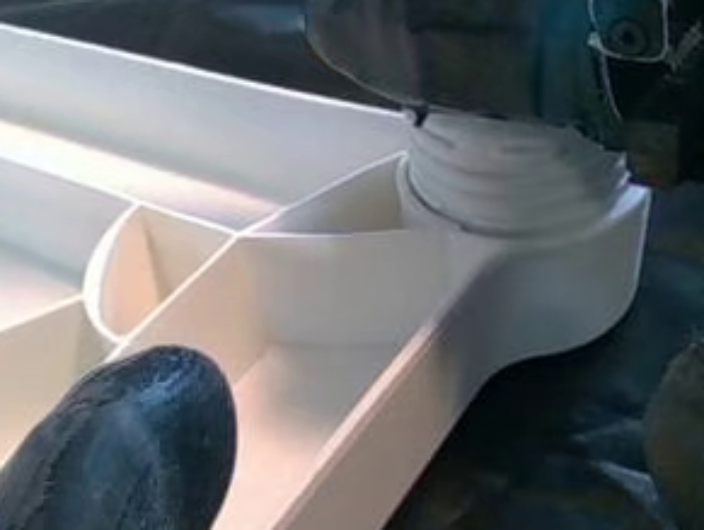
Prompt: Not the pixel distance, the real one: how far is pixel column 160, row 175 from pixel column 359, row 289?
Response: 10.2 cm

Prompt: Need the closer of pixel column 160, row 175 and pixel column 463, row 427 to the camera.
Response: pixel column 463, row 427

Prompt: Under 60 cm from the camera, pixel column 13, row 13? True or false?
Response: true

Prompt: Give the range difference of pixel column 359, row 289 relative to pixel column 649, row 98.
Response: 6.3 cm

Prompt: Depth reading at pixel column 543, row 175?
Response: 19.4 cm

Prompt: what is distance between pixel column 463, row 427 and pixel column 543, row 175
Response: 5.5 cm

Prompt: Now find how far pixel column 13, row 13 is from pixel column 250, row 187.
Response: 16.9 cm

